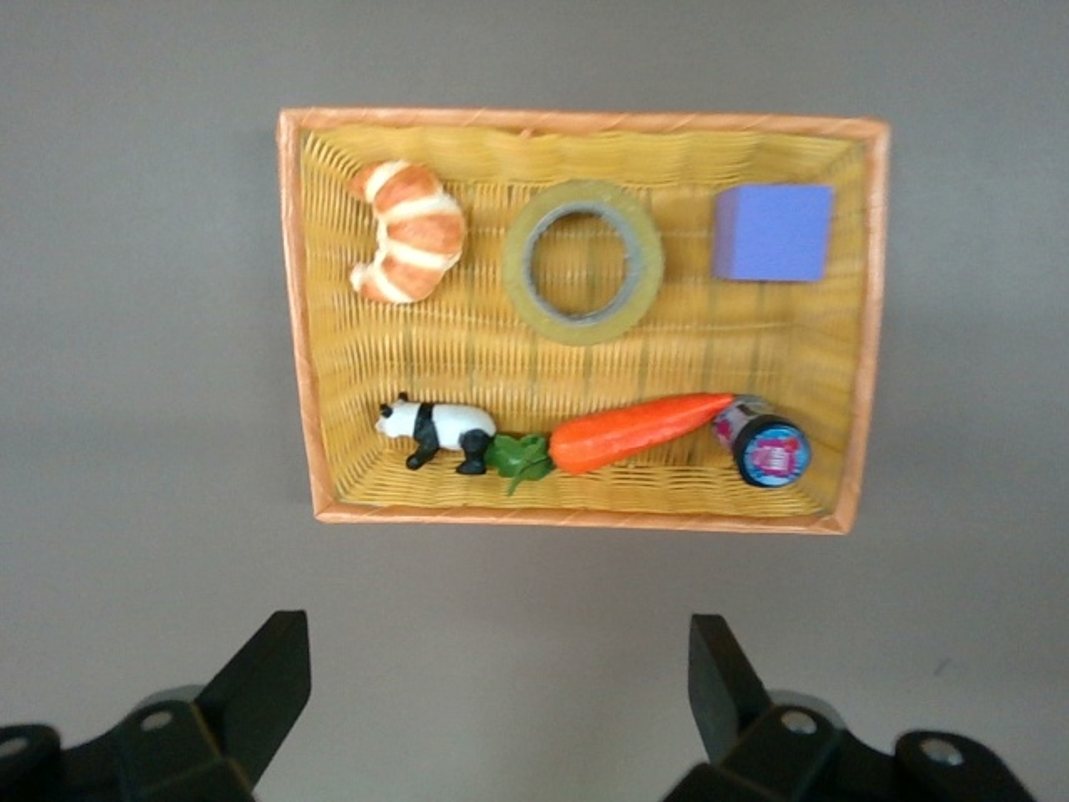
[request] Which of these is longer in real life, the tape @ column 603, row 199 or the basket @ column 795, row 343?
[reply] basket
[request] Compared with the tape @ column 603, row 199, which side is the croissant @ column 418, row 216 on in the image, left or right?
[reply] left
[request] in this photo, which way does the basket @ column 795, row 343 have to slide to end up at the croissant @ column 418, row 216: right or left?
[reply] left
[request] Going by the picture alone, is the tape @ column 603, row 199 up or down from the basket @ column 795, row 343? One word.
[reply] up
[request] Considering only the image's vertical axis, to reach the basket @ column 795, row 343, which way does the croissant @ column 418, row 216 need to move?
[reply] down
